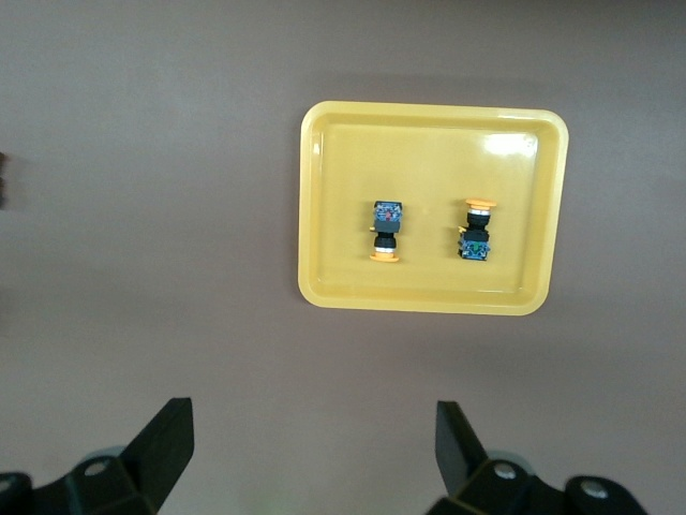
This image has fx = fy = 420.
<question>I need to center on the yellow tray at (427, 158). Shift left or right? Answer in a sentence.</question>
<answer>Pretty sure it's right.</answer>
<question>What's the image-vertical offset of the yellow tray at (427, 158) from the gripper's line in the wrist camera? Answer in a sentence.</question>
<answer>Move 14.7 centimeters up.</answer>
